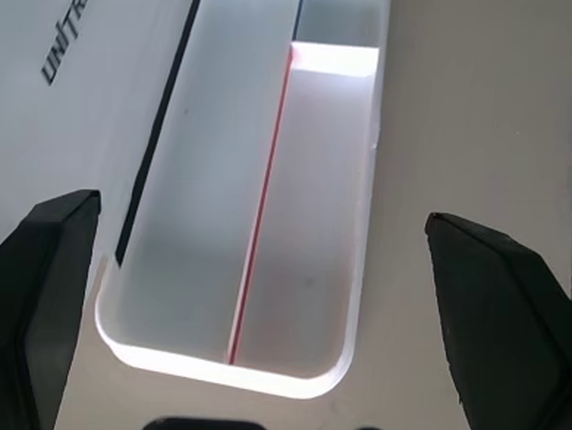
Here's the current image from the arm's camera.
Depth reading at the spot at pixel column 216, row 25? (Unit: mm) 267
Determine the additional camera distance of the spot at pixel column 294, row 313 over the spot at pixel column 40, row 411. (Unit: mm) 121
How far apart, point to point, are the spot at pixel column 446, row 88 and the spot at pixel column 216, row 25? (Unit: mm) 108
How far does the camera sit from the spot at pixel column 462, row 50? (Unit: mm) 256
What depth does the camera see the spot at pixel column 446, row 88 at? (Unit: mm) 247
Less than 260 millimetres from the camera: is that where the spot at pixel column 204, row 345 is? yes
